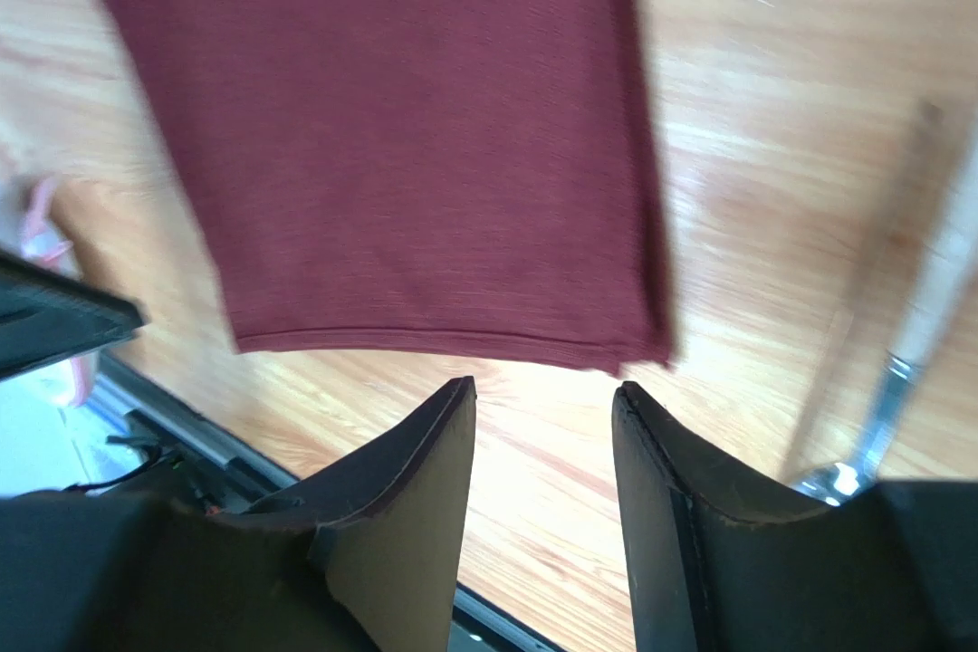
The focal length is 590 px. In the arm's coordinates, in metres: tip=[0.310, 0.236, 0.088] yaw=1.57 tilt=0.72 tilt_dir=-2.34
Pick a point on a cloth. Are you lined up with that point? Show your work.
Cloth: pixel (407, 137)
Going straight down, the gripper lands at: (652, 302)
Error right in the image ≈ -0.110 m
Error up in the image ≈ 0.051 m
Image right, in the arm's axes = (cos(yaw), sin(yaw)) = (cos(1.57), sin(1.57)) = (0.001, 1.000)
Image up, in the arm's axes = (-sin(yaw), cos(yaw)) = (-1.000, 0.001)
Move = error right × image right + error up × image up = -0.110 × (0.001, 1.000) + 0.051 × (-1.000, 0.001) = (-0.051, -0.110) m
New position = tip + move = (0.310, 0.236) + (-0.051, -0.110) = (0.259, 0.126) m
Length of the move = √((-0.051)² + (-0.110)²) = 0.121 m
Lined up (within 0.02 m)? 0.121 ≥ 0.02, so no
